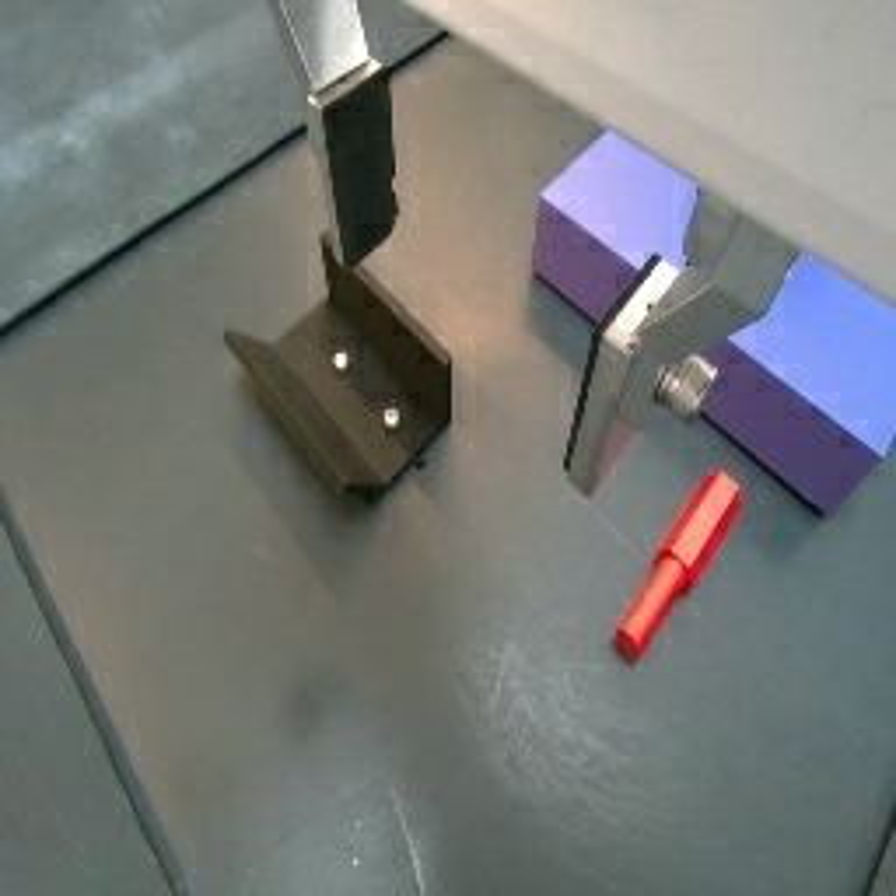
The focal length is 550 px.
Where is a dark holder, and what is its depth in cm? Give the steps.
Position in the image: (358, 383)
Edge pixels: (299, 326), (421, 452)
Size in pixels = √((421 − 299)² + (452 − 326)²) = 175 px
Actual size ≈ 11.6 cm
Distance from the camera = focal length × actual size ÷ size in pixels = 550 × 11.6 ÷ 175 = 36.5 cm
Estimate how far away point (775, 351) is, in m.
0.311
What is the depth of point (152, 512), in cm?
33.0
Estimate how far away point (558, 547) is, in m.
0.319
